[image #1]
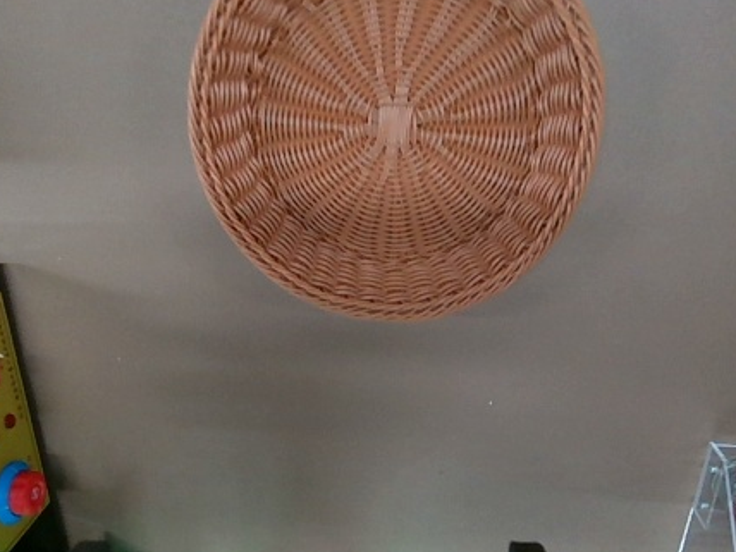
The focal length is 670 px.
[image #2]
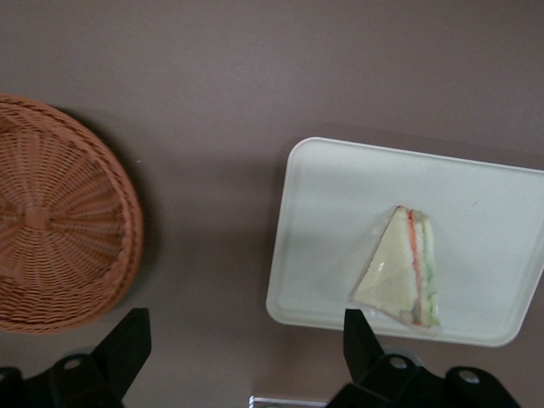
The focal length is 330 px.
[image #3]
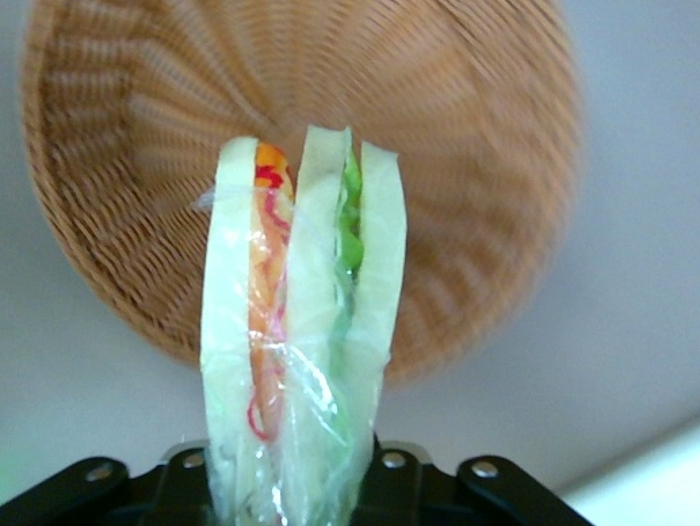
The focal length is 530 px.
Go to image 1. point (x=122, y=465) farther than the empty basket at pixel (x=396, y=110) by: 0.135m
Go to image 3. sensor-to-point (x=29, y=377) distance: 0.423m
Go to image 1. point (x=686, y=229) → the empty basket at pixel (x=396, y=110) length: 0.253m
